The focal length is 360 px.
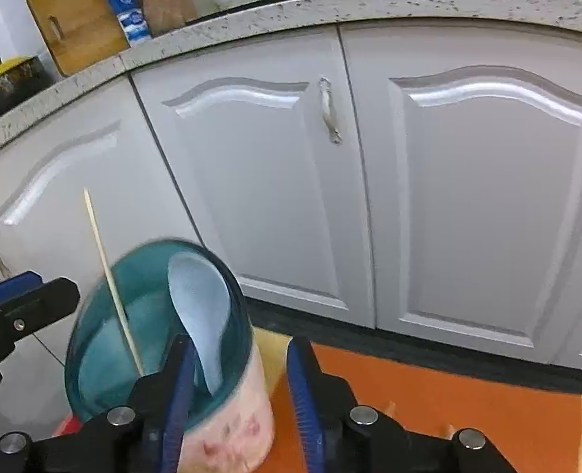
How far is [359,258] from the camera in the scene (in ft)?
2.368

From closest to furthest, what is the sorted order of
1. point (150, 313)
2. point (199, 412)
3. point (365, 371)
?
point (199, 412) → point (150, 313) → point (365, 371)

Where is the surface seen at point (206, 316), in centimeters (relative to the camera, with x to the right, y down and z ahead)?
(-5.2, 5.0, 21.9)

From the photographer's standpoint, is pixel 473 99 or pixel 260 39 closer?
pixel 473 99

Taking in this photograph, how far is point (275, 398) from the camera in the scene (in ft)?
0.899

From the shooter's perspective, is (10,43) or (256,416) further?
(10,43)

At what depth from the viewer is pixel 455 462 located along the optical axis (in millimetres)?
65

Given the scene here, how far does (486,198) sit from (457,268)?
163mm

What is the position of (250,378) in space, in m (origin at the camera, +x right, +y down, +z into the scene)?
(-0.019, 0.072, 0.174)

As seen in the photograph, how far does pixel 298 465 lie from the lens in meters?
0.226

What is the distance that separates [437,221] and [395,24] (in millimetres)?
321

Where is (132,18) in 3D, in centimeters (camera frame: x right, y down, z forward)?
(-42.3, -63.6, 83.1)

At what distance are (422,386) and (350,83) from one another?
0.417 m

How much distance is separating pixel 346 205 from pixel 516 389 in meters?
0.462

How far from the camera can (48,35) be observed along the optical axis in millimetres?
680

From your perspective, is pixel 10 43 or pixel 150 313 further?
pixel 10 43

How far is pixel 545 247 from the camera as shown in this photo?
50.1 centimetres

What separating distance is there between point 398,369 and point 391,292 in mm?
485

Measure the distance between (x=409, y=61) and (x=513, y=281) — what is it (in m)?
0.419

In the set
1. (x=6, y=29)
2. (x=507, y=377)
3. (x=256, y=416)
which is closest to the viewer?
(x=256, y=416)

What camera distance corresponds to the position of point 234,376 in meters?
0.165

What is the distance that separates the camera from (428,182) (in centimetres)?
54.4

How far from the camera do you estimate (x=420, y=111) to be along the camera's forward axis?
47.7cm
